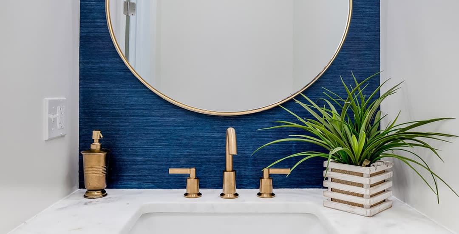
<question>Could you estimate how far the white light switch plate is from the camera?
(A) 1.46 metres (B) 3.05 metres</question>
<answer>(A)</answer>
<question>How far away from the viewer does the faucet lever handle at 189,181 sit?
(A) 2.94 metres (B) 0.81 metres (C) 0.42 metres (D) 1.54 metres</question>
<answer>(D)</answer>
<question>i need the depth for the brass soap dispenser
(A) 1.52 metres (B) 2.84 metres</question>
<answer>(A)</answer>
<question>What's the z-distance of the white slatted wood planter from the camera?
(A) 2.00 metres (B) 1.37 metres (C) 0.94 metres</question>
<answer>(B)</answer>
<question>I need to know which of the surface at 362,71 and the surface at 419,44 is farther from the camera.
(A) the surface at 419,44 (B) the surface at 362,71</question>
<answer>(B)</answer>
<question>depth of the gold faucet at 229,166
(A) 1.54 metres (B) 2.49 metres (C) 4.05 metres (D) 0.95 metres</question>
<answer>(A)</answer>
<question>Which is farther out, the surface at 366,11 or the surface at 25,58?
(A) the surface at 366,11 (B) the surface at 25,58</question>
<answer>(A)</answer>
